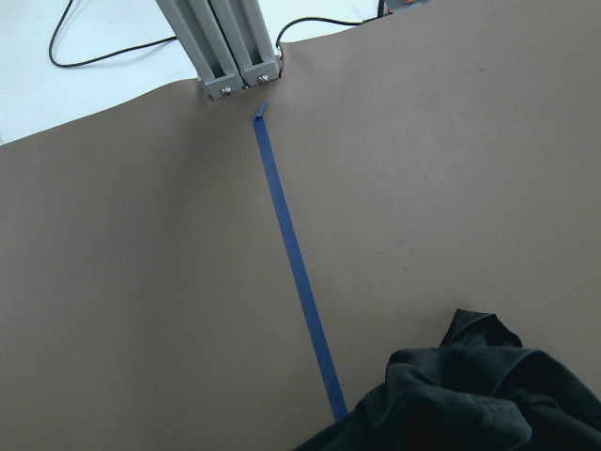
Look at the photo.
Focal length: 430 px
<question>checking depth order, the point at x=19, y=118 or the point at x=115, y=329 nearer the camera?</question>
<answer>the point at x=115, y=329</answer>
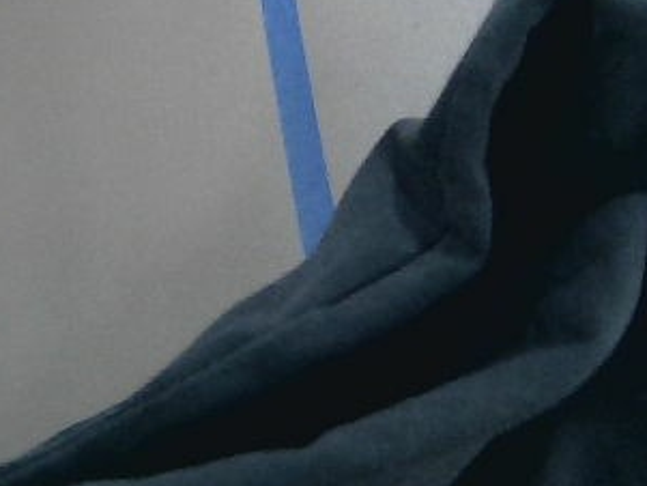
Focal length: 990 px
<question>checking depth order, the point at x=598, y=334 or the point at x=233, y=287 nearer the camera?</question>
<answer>the point at x=598, y=334</answer>
